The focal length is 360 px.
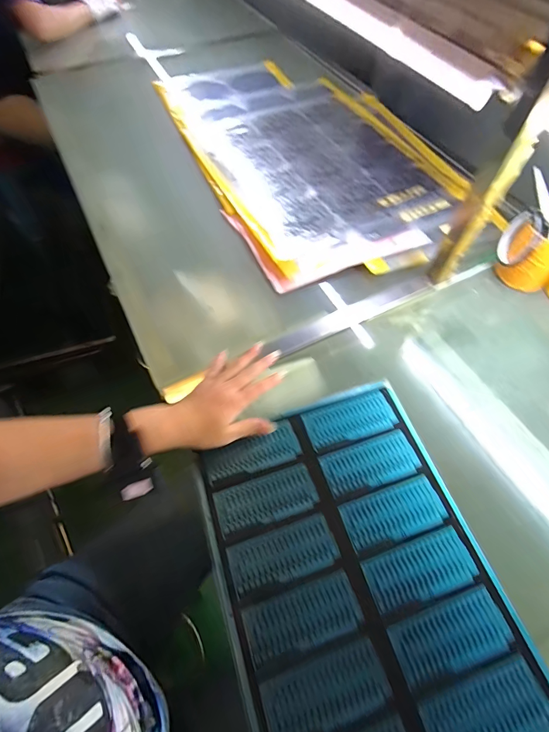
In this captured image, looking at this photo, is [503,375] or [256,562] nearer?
[256,562]

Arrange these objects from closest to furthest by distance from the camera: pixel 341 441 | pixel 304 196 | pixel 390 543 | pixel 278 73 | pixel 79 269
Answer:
pixel 390 543 → pixel 341 441 → pixel 304 196 → pixel 278 73 → pixel 79 269

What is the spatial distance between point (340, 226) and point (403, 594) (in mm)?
583

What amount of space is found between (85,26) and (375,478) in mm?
1560

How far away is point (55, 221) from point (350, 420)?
4.817 ft

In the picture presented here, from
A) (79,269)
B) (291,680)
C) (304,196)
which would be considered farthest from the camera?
(79,269)

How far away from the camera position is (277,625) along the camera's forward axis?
15.18 inches

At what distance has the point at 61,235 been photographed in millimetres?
1432

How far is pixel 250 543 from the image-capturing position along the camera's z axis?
42.3cm

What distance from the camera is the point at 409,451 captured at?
48.2cm

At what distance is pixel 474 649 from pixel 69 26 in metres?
1.71

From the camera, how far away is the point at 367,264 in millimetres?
633

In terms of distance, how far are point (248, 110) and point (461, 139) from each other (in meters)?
1.02

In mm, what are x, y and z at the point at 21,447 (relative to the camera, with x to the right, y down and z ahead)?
(-241, 77, 343)

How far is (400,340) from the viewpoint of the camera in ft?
1.87

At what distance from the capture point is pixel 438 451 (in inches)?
19.91

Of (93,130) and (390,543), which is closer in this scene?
(390,543)

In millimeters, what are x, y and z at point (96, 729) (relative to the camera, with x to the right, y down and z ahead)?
(-99, 201, 200)

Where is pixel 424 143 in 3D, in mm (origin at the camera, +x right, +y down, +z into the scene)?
(379, -564, 914)

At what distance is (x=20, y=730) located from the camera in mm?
174

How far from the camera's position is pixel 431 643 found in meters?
0.38

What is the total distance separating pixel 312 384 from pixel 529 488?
0.998ft

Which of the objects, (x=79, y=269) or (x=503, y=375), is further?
(x=79, y=269)
